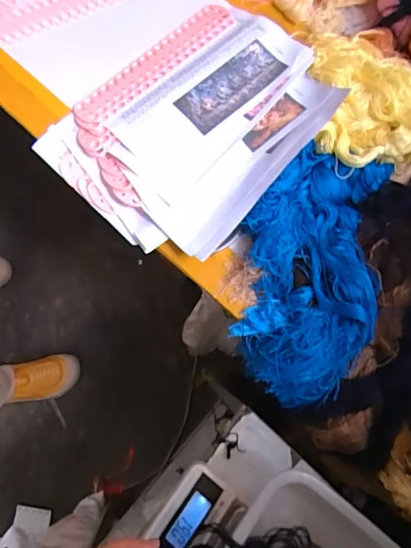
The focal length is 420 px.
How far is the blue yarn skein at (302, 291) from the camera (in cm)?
52.3
